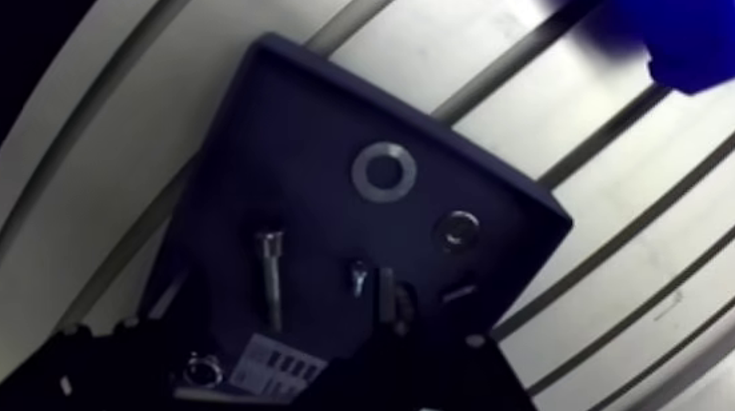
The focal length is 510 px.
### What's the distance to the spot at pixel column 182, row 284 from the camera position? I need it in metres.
0.157 metres

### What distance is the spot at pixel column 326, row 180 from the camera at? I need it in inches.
7.4 inches

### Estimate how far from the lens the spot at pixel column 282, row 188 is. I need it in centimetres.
18.8 centimetres

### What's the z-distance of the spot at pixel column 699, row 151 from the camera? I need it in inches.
7.8 inches

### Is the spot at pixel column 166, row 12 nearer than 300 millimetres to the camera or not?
yes

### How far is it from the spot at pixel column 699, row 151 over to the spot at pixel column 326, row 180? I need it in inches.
6.6 inches

